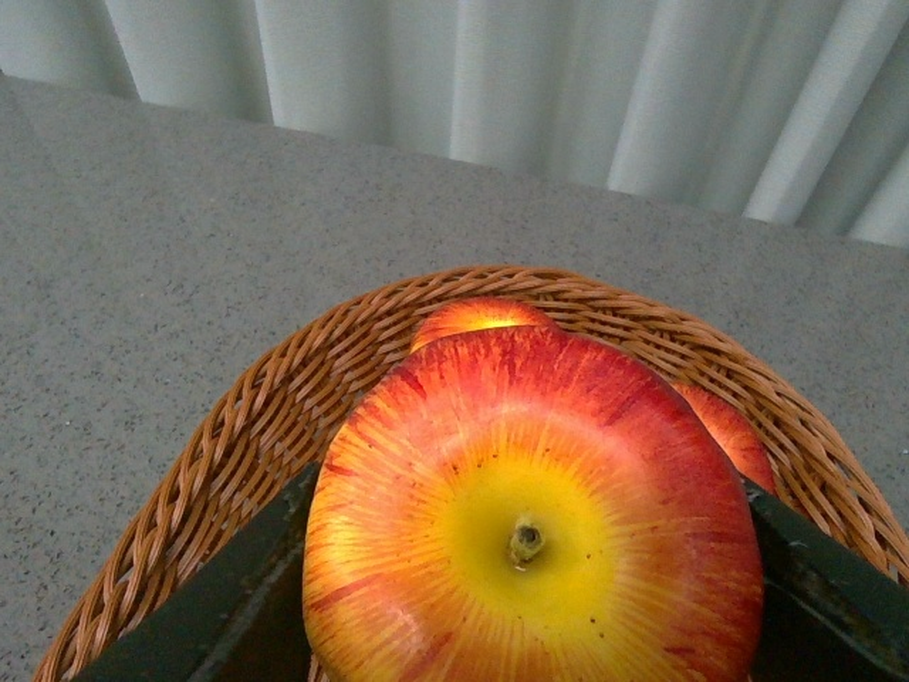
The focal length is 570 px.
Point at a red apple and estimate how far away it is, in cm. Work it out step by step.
Location: (485, 311)
Endpoints: (418, 329), (534, 308)
Size in pixels = sqrt((534 - 418)^2 + (329 - 308)^2) = 118 px
Actual size: about 4.9 cm
Depth = focal length * actual size / size in pixels = 570 * 4.9 / 118 = 23.7 cm
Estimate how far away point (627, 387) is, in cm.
7.4
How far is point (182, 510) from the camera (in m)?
0.180
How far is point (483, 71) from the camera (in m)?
0.427
